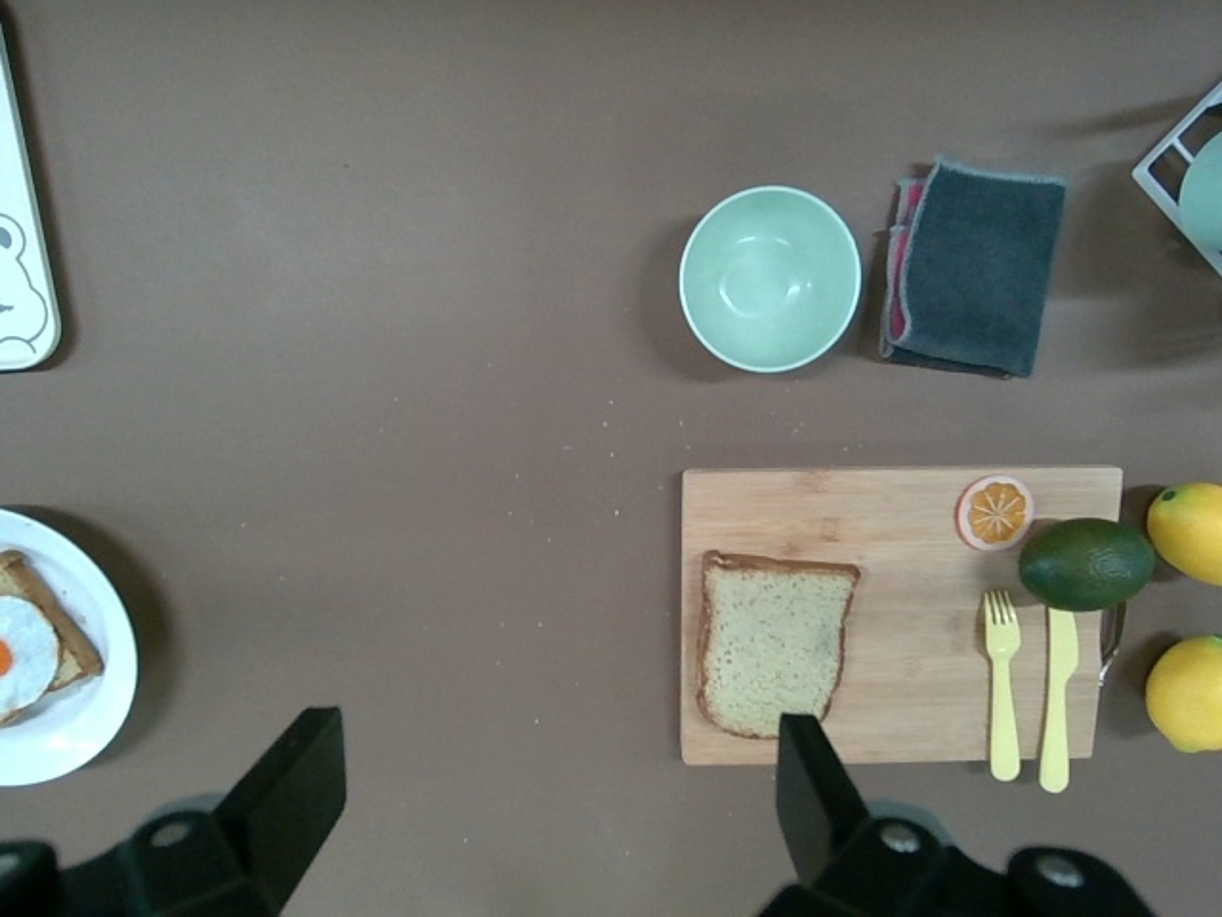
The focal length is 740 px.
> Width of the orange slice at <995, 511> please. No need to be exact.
Around 6cm.
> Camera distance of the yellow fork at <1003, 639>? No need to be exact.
Around 56cm.
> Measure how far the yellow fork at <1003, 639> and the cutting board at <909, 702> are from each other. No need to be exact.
Around 9cm.
